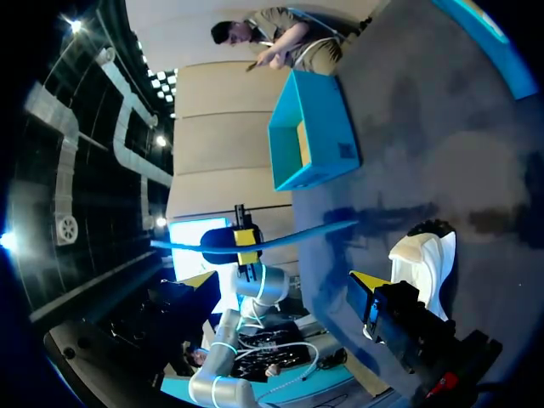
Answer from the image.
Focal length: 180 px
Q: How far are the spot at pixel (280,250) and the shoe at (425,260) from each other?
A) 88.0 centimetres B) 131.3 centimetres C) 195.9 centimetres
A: C)
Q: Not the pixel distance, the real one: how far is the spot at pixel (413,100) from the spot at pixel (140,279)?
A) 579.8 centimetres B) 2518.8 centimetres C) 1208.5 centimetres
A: A)
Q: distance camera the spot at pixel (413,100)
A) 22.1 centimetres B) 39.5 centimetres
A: A)
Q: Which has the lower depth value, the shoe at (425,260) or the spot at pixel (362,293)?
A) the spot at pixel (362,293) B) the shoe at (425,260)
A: A)
